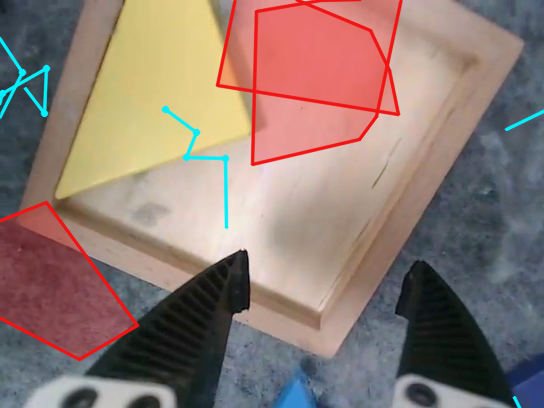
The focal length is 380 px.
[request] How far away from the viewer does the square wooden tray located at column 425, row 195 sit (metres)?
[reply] In camera coordinates, the square wooden tray located at column 425, row 195 has a depth of 0.127 m.
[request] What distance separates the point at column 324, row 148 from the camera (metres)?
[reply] The distance from the camera to the point at column 324, row 148 is 0.130 m.
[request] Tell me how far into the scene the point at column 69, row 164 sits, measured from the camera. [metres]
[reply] The distance from the camera to the point at column 69, row 164 is 0.126 m.
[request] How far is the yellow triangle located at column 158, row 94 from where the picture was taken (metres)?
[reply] The distance between the lens and the yellow triangle located at column 158, row 94 is 0.120 m.
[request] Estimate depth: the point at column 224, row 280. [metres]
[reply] The point at column 224, row 280 has a depth from the camera of 0.108 m.
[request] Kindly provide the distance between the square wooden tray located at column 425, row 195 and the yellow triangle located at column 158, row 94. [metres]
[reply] The square wooden tray located at column 425, row 195 and the yellow triangle located at column 158, row 94 sit about 0.092 m from each other.
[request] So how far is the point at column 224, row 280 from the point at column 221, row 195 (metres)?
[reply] The distance separating the point at column 224, row 280 and the point at column 221, row 195 is roughly 0.037 m.
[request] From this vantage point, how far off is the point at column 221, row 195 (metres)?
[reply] The distance from the camera to the point at column 221, row 195 is 0.135 m.
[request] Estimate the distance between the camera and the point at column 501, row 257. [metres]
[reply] The range from the camera to the point at column 501, row 257 is 0.140 m.
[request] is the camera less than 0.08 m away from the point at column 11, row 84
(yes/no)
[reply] no
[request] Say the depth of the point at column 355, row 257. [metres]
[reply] From the lens, the point at column 355, row 257 is about 0.137 m away.
